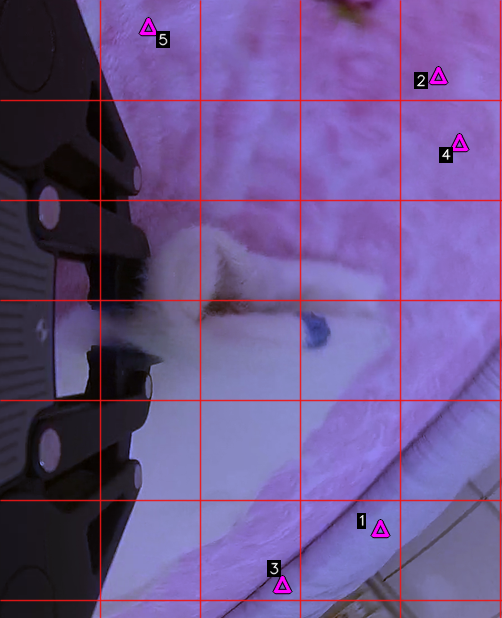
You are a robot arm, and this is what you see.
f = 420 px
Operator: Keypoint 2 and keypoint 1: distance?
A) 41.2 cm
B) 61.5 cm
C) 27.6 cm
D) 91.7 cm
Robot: D)
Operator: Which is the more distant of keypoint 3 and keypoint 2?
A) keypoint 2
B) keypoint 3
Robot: B)
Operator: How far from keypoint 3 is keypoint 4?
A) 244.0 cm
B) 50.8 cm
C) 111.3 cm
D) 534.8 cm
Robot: C)
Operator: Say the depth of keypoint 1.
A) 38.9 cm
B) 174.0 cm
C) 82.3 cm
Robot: C)
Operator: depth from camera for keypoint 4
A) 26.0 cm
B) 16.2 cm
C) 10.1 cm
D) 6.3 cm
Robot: A)
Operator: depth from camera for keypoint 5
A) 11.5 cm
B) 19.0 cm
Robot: A)
